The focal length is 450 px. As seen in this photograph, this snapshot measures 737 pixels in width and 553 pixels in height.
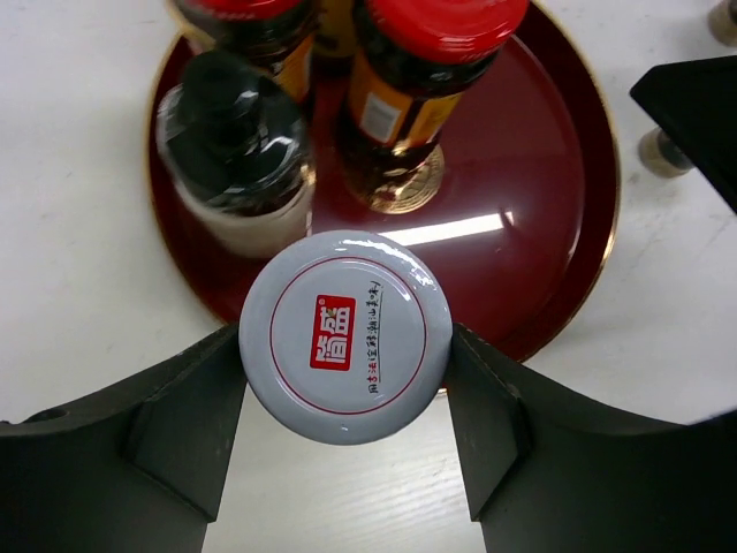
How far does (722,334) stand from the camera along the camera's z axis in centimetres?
32.2

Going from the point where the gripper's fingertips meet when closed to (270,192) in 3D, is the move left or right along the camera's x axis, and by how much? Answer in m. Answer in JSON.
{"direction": "left", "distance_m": 0.031}

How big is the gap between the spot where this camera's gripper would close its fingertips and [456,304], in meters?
0.160

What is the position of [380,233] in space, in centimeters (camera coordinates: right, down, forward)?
(1.3, -3.2, 29.4)

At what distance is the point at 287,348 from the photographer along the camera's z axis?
0.124 meters

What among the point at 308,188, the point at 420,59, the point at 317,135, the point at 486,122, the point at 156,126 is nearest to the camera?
the point at 420,59

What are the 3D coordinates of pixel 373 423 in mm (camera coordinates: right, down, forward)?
(4, 39, 124)

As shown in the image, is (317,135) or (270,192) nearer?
(270,192)

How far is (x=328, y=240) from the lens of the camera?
13.0cm

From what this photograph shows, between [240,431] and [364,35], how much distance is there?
0.221 m

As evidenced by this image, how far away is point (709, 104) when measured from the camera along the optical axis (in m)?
0.149

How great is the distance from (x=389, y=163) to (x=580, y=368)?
188 mm

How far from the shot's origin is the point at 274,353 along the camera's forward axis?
124 millimetres

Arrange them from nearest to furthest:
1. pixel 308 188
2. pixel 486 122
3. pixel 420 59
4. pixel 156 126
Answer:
pixel 420 59 < pixel 308 188 < pixel 156 126 < pixel 486 122

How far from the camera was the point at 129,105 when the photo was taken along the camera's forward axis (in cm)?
28.4

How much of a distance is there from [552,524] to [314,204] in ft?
0.803

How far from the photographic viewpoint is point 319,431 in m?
0.123

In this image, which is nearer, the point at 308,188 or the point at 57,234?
the point at 308,188

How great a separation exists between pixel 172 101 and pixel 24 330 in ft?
0.581

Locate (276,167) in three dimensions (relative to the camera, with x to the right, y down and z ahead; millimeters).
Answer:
(-32, -45, 175)

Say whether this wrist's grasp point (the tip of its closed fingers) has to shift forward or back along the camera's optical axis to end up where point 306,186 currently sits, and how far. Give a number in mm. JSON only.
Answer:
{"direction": "forward", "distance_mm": 52}

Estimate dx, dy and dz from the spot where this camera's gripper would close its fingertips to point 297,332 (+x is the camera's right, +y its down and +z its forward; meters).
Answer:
(-0.013, -0.003, -0.024)

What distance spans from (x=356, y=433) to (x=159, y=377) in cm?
5.5

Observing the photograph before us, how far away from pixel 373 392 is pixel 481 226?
208 mm

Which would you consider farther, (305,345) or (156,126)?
(156,126)

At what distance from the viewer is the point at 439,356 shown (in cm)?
12.9

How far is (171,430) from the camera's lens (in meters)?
0.089
